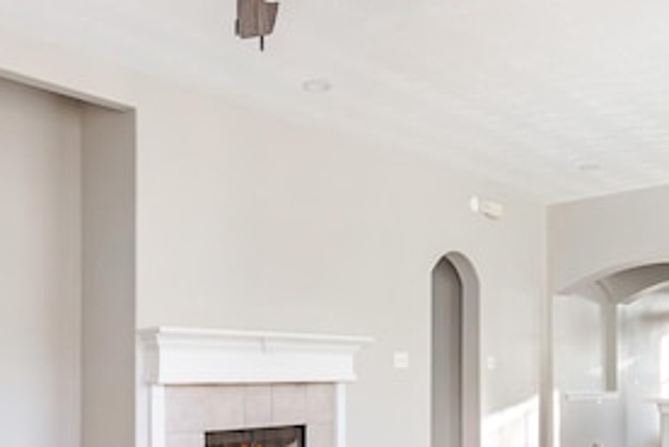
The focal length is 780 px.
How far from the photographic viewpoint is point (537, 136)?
594 centimetres

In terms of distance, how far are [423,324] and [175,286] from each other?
2455mm

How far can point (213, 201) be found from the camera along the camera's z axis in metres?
5.01

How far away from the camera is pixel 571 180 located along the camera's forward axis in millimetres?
7156

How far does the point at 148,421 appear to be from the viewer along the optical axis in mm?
4353

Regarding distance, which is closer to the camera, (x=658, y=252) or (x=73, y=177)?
(x=73, y=177)

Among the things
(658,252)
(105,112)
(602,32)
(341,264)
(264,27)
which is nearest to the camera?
(264,27)

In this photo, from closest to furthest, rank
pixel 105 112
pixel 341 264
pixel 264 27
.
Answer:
1. pixel 264 27
2. pixel 105 112
3. pixel 341 264

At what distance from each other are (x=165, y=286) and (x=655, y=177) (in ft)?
15.1

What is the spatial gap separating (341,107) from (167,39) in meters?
1.43

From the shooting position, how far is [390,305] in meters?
6.15

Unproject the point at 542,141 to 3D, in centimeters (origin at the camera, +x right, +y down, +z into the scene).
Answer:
(156, -59, 606)

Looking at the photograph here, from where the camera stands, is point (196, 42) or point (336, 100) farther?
point (336, 100)

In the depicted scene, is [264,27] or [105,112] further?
[105,112]

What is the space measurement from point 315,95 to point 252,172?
25.9 inches

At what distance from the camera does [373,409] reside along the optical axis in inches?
232

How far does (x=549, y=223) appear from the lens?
317 inches

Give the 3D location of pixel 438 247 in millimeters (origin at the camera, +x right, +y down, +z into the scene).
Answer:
(876, 229, 6662)

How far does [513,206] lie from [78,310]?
4.41 metres

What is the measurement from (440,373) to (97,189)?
3.89 m

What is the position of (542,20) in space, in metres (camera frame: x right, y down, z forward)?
(1.01, -0.96, 4.02)

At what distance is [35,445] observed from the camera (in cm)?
453

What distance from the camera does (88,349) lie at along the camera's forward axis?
4789 millimetres
